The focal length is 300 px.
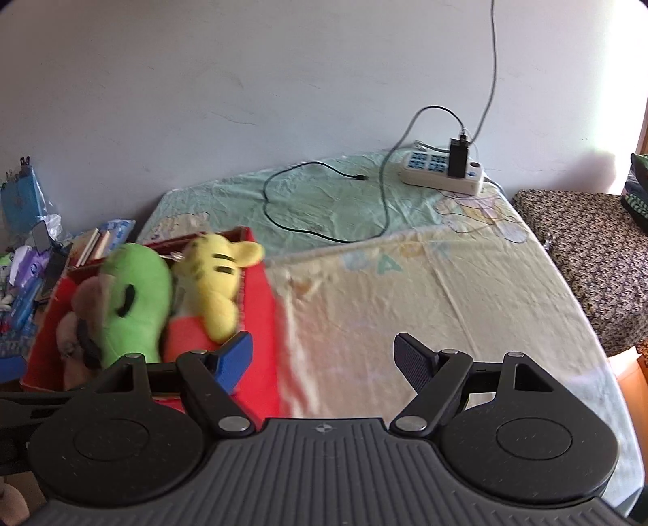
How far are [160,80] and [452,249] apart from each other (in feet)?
2.228

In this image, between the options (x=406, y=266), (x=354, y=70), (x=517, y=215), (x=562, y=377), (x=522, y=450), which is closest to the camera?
(x=522, y=450)

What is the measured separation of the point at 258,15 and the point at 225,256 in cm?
52.3

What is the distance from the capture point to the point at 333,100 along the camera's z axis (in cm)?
59.5

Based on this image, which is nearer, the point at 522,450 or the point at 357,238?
the point at 522,450

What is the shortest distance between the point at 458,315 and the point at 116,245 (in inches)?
28.48

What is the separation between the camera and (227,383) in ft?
0.317

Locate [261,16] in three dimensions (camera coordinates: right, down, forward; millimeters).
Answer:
(-126, -493, 448)

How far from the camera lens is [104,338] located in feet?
0.651

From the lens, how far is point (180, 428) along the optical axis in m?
0.052

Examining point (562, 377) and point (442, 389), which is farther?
point (562, 377)

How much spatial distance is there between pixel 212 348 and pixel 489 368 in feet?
0.697

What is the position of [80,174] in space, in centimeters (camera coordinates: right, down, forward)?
(-68.2, -25.1, 61.8)

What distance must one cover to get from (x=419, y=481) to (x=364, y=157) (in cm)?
69.3

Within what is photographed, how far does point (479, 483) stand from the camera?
0.037 metres

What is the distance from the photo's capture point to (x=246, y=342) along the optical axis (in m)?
0.119

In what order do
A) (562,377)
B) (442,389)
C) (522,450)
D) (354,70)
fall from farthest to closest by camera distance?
(354,70), (562,377), (442,389), (522,450)

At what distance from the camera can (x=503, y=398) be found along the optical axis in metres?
0.060

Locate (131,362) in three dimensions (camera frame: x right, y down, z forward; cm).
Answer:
(-5.9, 3.0, 7.6)

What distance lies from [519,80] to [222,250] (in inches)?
30.95

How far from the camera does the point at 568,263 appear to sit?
53.0 centimetres

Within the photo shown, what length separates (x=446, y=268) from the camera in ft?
1.356

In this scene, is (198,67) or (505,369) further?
(198,67)
